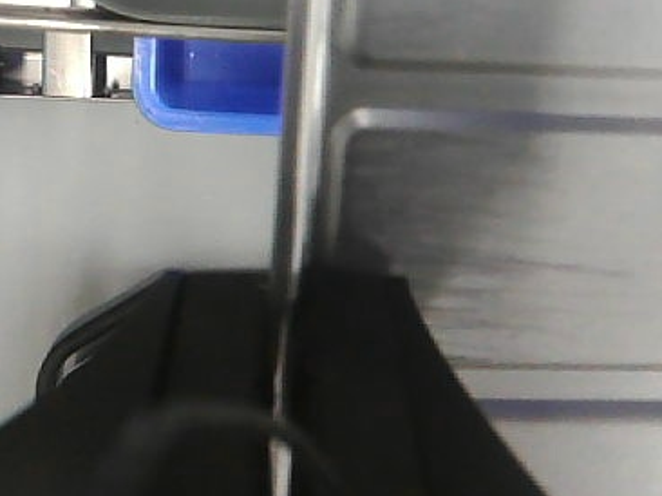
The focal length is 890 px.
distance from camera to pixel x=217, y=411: 8.4 cm
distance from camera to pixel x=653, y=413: 15.0 cm
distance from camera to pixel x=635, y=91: 12.9 cm
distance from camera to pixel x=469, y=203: 12.9 cm
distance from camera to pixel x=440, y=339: 13.9 cm
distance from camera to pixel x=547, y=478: 15.1 cm
